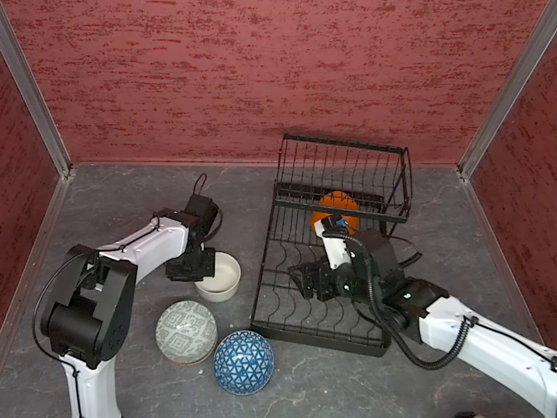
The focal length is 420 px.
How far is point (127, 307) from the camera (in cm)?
54.1
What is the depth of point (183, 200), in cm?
115.9
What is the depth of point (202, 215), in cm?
81.0
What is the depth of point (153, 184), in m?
1.191
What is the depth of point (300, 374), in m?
0.860
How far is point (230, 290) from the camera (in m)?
0.930
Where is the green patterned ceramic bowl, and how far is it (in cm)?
(187, 332), 87.0 cm
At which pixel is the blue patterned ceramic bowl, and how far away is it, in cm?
(244, 361), 84.5 cm
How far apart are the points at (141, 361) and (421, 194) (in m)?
0.847
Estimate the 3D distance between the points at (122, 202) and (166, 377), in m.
0.497
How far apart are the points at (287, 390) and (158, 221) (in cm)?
43.9
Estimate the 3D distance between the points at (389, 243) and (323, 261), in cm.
15.8
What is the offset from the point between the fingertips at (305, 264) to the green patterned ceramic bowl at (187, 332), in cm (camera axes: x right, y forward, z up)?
-23.9, 2.9, -14.4
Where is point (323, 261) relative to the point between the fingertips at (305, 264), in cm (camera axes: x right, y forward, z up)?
2.2, -8.0, 1.7
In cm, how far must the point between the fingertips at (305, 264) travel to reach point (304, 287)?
9.8
